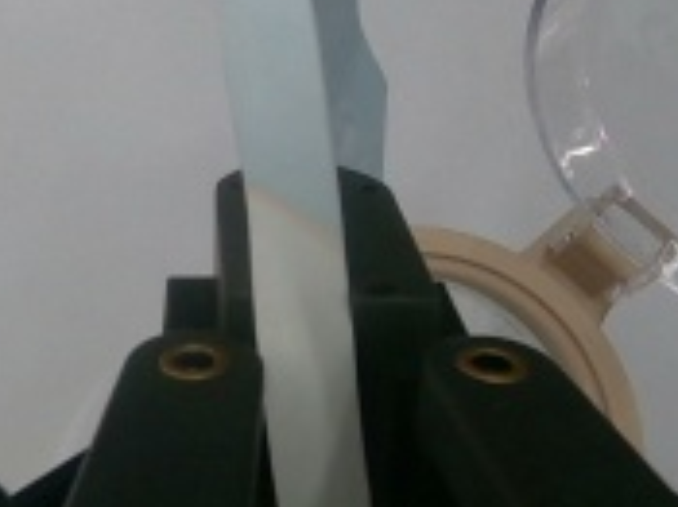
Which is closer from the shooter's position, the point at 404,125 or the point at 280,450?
the point at 280,450

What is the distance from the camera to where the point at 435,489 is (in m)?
0.075

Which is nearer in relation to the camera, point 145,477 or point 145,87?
point 145,477

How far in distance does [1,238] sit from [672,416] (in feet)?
0.691

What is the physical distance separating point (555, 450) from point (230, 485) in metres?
0.026

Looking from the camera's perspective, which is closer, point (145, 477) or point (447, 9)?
point (145, 477)

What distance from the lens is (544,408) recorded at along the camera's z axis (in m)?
0.076

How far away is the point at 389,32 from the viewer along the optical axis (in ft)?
0.967

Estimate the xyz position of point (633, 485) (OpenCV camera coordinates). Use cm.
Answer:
(2.2, 1.7, 6.6)

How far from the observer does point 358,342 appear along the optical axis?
0.296 feet

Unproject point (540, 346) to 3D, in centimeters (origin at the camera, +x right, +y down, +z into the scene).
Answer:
(3.9, 1.8, 17.2)

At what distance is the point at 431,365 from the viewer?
0.081m

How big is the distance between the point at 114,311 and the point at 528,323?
129 millimetres

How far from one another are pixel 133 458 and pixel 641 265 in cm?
12.0

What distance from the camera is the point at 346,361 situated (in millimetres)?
89

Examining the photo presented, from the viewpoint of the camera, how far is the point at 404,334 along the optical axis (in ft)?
0.296

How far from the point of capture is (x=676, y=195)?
0.497 feet
